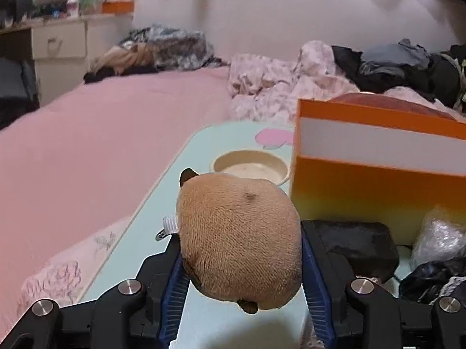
Prompt: Suppose the orange box at pixel x=338, y=169 moved straight down the image without any sideways drift. Would it end up in the right half of the frame? Return JSON.
Response: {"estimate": "yes"}

Prompt: Where should a robot be, right or left of the orange box at pixel x=338, y=169, to push it away from the side edge of the picture it's nearest? Return JSON.
Response: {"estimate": "right"}

